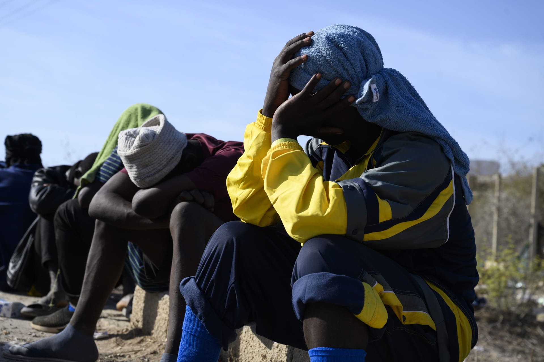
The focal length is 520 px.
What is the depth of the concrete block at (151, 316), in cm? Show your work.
Opposite edges: (164, 292), (164, 341)
True size ≈ 34.2 cm
Size in the image = 341 − 292 = 49 px
Distance = focal length × true size / size in the image = 520 × 34.2 / 49 = 362.9 cm
